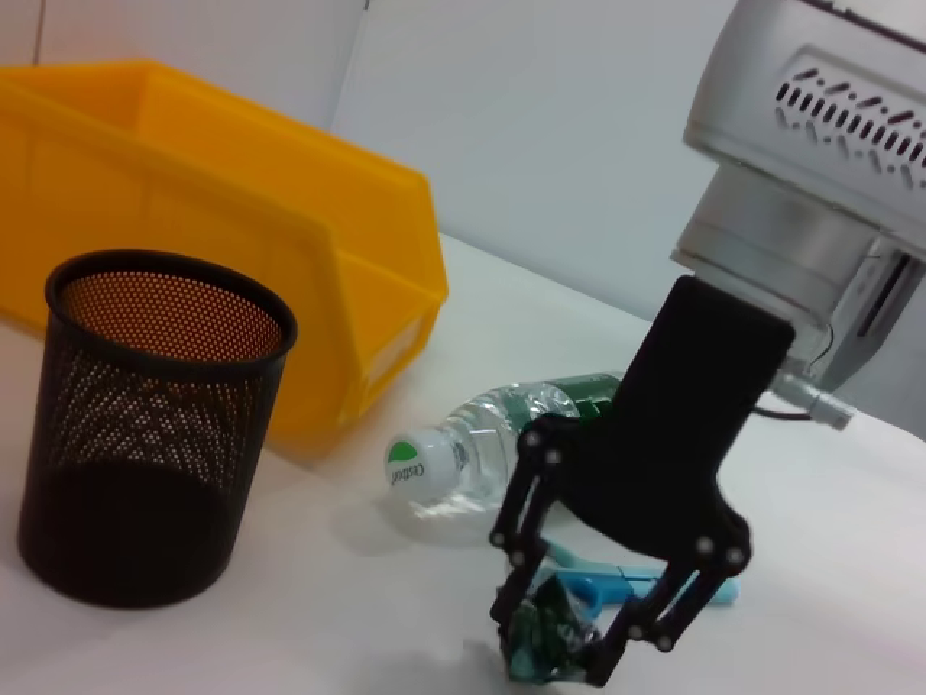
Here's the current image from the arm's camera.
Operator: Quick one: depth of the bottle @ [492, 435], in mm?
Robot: 414 mm
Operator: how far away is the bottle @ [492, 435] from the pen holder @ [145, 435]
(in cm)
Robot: 17.4 cm
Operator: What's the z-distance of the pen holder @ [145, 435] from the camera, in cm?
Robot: 28.8 cm
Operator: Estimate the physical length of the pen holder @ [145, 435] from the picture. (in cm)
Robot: 12.9 cm
